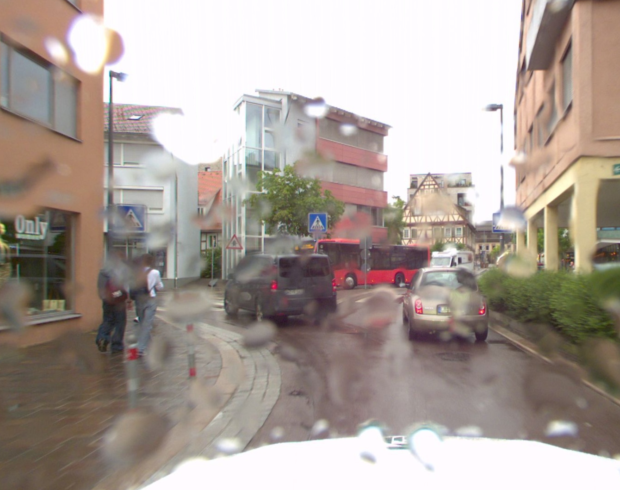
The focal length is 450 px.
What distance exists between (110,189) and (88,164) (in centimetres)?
65

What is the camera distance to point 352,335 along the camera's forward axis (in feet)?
31.8

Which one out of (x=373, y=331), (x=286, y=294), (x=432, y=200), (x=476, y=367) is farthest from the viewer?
(x=432, y=200)

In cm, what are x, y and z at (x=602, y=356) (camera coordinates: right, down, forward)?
(417, 158, 566)

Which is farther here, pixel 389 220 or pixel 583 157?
pixel 389 220

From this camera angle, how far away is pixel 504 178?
41.5ft

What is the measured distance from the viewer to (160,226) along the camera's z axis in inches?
469

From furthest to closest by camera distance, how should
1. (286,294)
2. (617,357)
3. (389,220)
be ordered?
(389,220), (286,294), (617,357)

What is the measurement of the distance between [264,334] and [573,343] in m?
7.09

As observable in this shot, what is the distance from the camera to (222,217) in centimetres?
3590

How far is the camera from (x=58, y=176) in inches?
411

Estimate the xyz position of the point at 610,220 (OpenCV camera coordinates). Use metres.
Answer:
(12.35, -1.00, 16.45)

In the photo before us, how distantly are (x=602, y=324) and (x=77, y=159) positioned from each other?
10.9 m

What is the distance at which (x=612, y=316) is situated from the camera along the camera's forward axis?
5587 millimetres

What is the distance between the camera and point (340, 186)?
33.9 meters

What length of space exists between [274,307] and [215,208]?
113 feet

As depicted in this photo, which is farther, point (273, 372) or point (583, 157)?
point (583, 157)

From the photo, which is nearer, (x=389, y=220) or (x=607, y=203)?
(x=607, y=203)

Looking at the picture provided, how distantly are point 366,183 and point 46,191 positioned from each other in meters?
27.6

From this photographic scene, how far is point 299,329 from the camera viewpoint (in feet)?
36.8

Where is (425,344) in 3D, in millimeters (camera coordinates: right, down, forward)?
(2303, 1931, 8465)

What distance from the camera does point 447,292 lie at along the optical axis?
8.54 metres

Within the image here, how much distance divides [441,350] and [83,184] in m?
8.68
